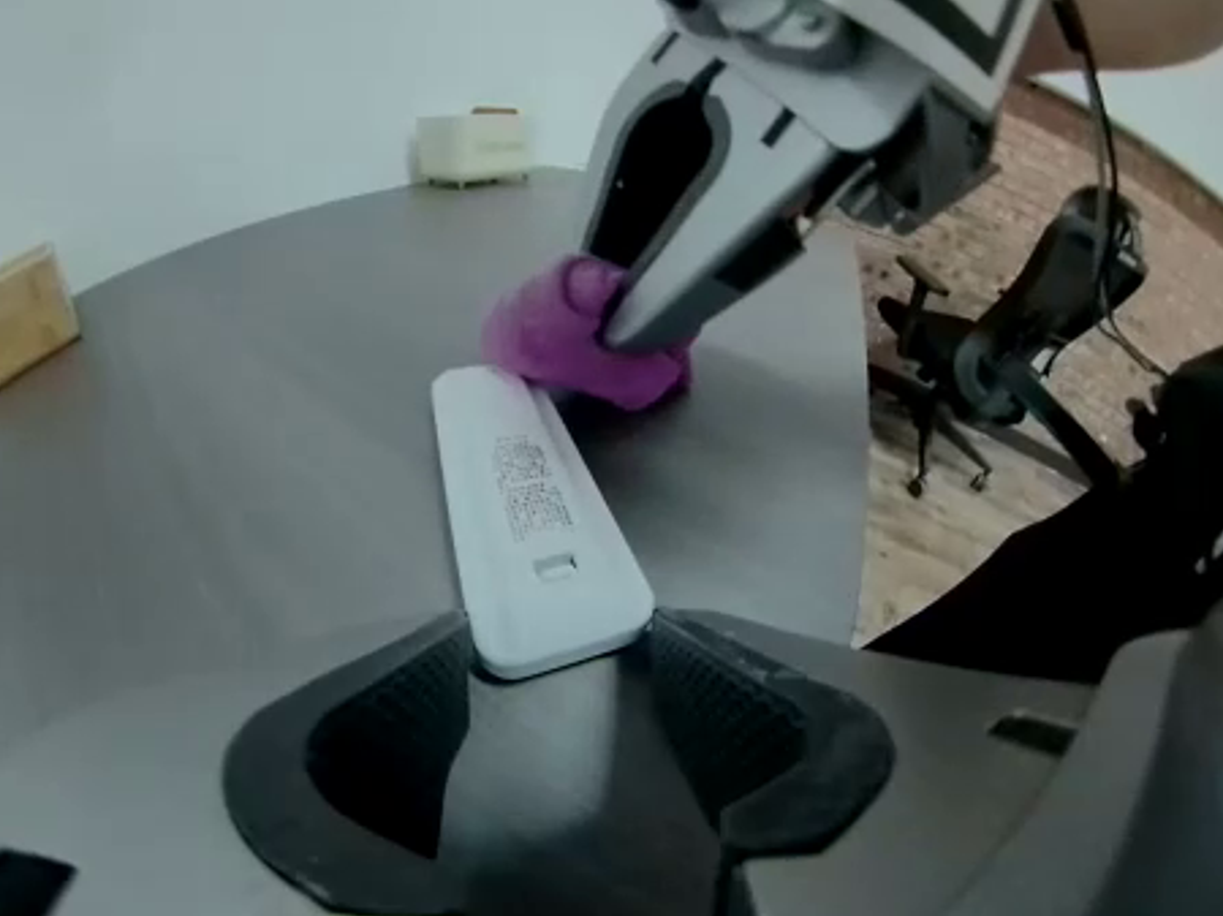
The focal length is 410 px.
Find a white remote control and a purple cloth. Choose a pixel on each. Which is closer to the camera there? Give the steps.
White remote control: at (555, 591), depth ≈ 9.7 cm
Purple cloth: at (542, 335), depth ≈ 14.6 cm
Compare the depths: 9.7 < 14.6
Answer: white remote control
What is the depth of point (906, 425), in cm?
141.0
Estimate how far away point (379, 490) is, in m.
0.147
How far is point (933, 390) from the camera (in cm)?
118.4
